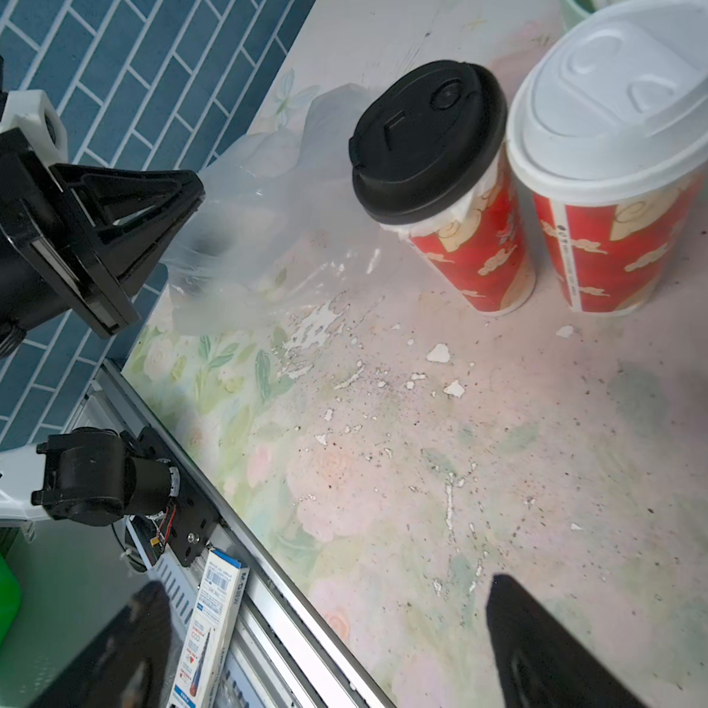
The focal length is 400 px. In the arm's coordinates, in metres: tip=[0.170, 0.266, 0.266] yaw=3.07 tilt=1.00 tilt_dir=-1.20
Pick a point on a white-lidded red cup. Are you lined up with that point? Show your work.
White-lidded red cup: pixel (637, 97)
Going straight down, the gripper lands at: (516, 563)
Error right in the picture ≈ 0.105 m
Error up in the picture ≈ 0.164 m
Picture right, in the arm's axes = (cos(yaw), sin(yaw)) = (cos(3.07), sin(3.07)) = (-0.997, 0.072)
Picture up, in the arm's axes = (-sin(yaw), cos(yaw)) = (-0.072, -0.997)
Move = error right · picture right + error up · picture up = 0.105 · (-0.997, 0.072) + 0.164 · (-0.072, -0.997) = (-0.116, -0.156) m
New position = tip + move = (0.170, 0.266) + (-0.116, -0.156) = (0.054, 0.110) m
Distance to move = √((-0.116)² + (-0.156)²) = 0.194 m
Lined up (within 0.02 m)? 0.194 ≥ 0.02, so no
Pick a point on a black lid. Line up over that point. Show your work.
Black lid: pixel (425, 143)
Going straight down, the gripper lands at: (516, 563)
Error right in the picture ≈ 0.021 m (as if seen from straight overhead; perspective puts the point's pixel left of the landing spot)
Error up in the picture ≈ 0.192 m
Picture right, in the arm's axes = (cos(yaw), sin(yaw)) = (cos(3.07), sin(3.07)) = (-0.997, 0.072)
Picture up, in the arm's axes = (-sin(yaw), cos(yaw)) = (-0.072, -0.997)
Move = error right · picture right + error up · picture up = 0.021 · (-0.997, 0.072) + 0.192 · (-0.072, -0.997) = (-0.035, -0.190) m
New position = tip + move = (0.170, 0.266) + (-0.035, -0.190) = (0.135, 0.076) m
Distance to move = √((-0.035)² + (-0.190)²) = 0.193 m
Already lined up (within 0.02 m)? 0.193 ≥ 0.02, so no
